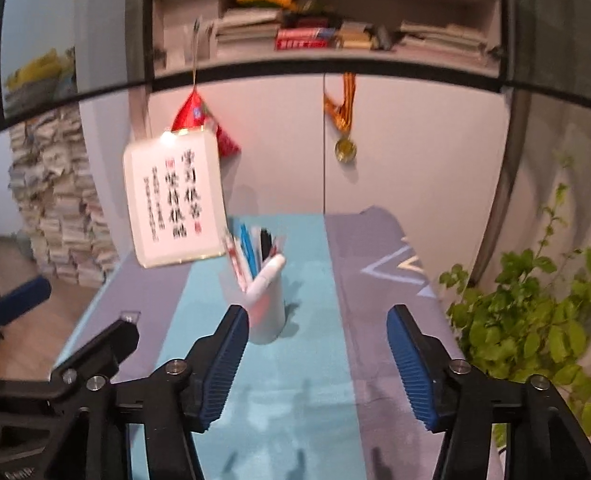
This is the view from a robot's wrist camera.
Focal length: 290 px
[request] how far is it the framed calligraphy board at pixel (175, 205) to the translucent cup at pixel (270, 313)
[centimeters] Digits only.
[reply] 29.1
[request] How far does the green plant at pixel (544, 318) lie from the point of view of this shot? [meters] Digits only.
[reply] 0.431
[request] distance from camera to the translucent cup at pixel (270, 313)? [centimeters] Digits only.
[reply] 33.9
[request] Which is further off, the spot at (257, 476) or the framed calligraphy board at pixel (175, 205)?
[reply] framed calligraphy board at pixel (175, 205)
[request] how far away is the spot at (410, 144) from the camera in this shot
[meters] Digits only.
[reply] 0.698
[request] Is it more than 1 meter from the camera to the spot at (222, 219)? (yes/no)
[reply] no
